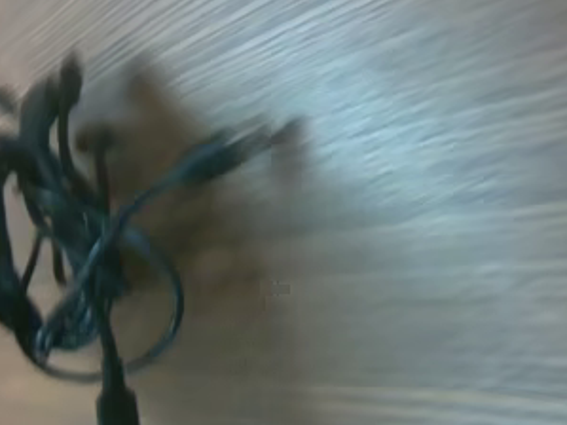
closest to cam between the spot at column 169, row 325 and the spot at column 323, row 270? The spot at column 323, row 270 is closest.
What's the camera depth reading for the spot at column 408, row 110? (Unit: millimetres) Roughly 161 millimetres from the viewpoint.
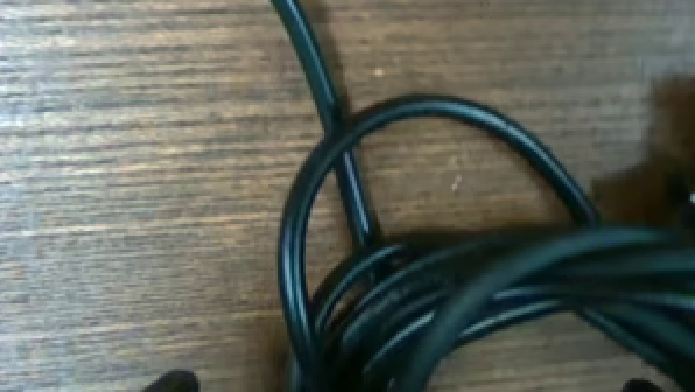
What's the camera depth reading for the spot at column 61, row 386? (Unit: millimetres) Roughly 116 millimetres from the viewpoint.
